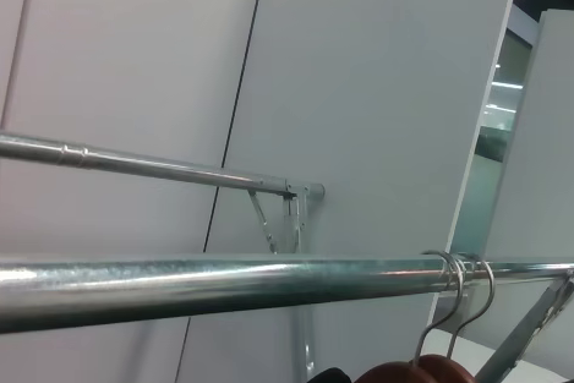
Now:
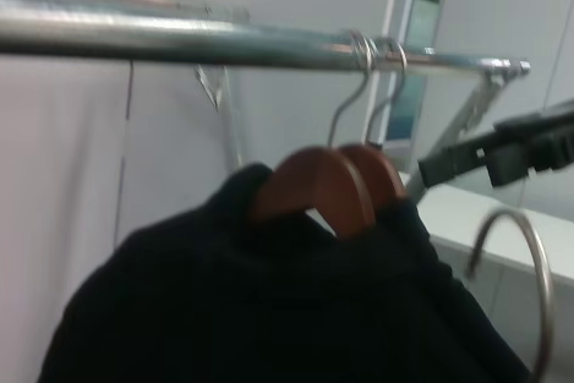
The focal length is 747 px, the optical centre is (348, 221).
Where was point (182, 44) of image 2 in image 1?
[295, 289]
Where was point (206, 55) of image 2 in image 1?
[314, 296]
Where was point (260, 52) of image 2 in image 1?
[363, 287]
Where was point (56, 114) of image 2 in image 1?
hidden
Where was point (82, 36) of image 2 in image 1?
[208, 294]
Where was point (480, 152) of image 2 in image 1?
out of view
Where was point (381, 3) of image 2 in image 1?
[454, 191]
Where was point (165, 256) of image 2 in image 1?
out of view
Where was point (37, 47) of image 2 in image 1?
[167, 310]
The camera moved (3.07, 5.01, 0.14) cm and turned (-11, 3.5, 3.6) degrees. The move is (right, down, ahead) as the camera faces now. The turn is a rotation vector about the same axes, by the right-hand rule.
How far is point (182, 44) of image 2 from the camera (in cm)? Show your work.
Match in image 1: (295, 289)
Lens distortion: small
Without the rotation = (295, 289) rotated by (11, -3.5, -3.6) degrees = (249, 150)
Parallax in y = 150 - 44 = 106 px
Pixels from centre = 150 - 221 = -71 px
Depth = (focal length * move down - pixels from centre * move ahead) / parallax = (747 * 5.01 - (-71) * 0.14) / 106 = (3742.47 - (-9.94)) / 106 = 3752.41 / 106 = 35.4 cm
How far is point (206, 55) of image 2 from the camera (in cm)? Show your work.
Match in image 1: (314, 296)
Lens distortion: small
Without the rotation = (314, 296) rotated by (11, -3.5, -3.6) degrees = (268, 156)
Parallax in y = 156 - 55 = 101 px
Pixels from centre = 156 - 221 = -65 px
Depth = (focal length * move down - pixels from centre * move ahead) / parallax = (747 * 5.01 - (-65) * 0.14) / 101 = (3742.47 - (-9.1)) / 101 = 3751.57 / 101 = 37.1 cm
